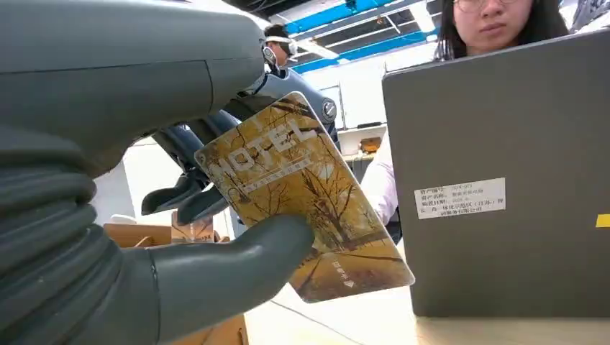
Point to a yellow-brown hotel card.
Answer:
(306, 195)

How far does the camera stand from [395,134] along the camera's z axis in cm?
21.0
